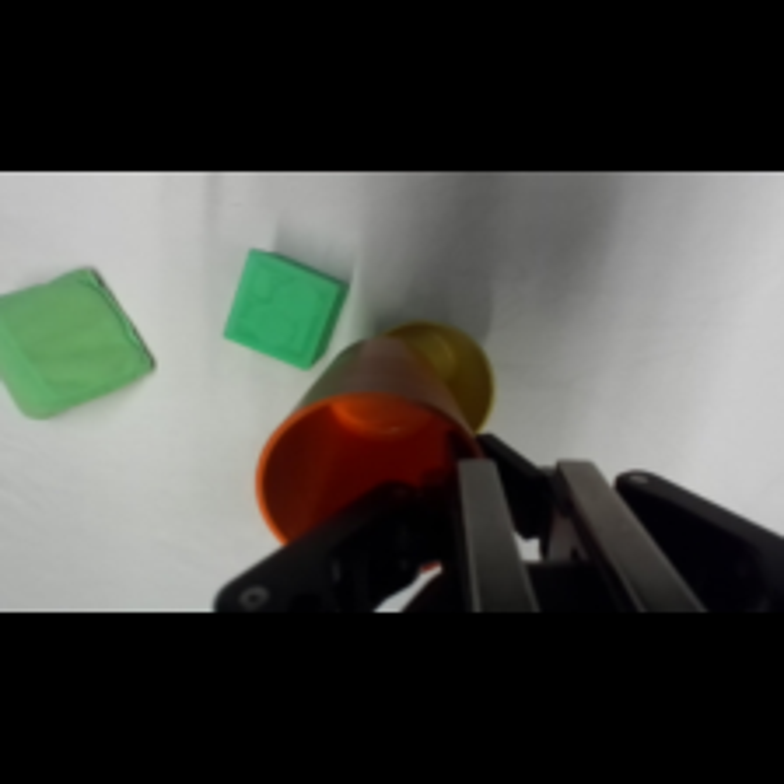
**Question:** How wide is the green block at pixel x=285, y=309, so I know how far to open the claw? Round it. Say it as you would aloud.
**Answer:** Six centimetres

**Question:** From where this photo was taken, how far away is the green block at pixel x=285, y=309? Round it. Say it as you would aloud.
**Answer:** Twenty-five centimetres

